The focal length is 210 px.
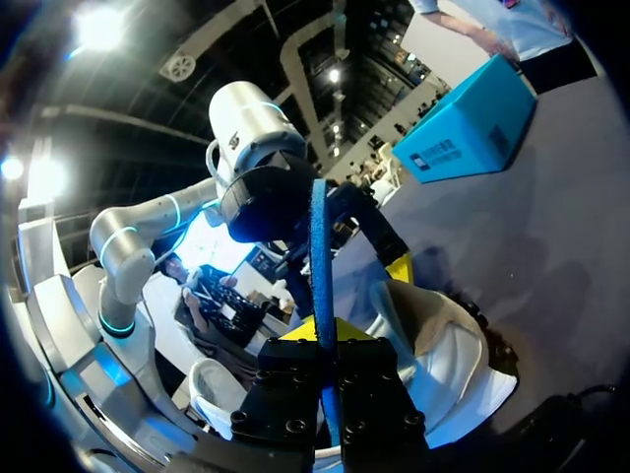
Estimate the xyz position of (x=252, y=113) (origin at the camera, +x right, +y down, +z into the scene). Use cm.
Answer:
(-9.0, -15.2, 19.9)

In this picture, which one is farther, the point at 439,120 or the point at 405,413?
the point at 439,120

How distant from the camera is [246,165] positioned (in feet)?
0.660

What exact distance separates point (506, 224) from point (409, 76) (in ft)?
25.813

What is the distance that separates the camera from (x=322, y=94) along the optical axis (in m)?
6.151

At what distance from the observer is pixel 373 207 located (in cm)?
17.3

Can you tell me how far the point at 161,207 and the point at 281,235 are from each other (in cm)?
43.6

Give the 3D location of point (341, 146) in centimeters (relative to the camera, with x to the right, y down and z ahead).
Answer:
(47.5, -372.5, 744.9)

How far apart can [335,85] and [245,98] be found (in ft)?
25.938

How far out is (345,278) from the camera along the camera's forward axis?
1.882ft

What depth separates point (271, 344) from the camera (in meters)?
0.083

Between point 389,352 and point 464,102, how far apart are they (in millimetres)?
355

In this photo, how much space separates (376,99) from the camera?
616.0 centimetres

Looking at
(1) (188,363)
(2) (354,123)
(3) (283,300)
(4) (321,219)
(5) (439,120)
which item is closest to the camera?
(4) (321,219)

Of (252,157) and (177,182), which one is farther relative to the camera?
(177,182)

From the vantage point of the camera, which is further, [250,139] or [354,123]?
[354,123]

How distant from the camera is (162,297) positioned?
2406 mm

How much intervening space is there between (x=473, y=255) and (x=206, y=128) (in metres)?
6.324

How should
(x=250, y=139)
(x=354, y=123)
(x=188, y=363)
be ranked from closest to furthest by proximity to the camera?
(x=250, y=139) < (x=188, y=363) < (x=354, y=123)

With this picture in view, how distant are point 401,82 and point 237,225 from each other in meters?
8.076

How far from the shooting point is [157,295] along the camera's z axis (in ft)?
7.648

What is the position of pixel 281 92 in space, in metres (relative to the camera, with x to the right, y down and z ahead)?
(-1.511, -4.739, 5.173)

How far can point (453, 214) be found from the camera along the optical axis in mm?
317
